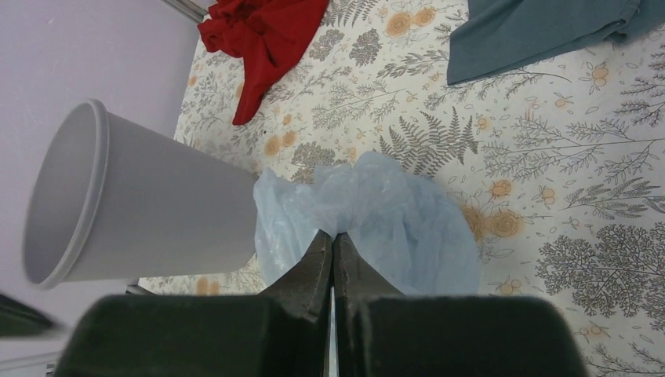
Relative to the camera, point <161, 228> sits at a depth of 44.6 cm.
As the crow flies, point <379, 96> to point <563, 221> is 28.3 cm.
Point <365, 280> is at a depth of 8.7 cm.
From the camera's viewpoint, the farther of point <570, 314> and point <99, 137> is point <99, 137>.
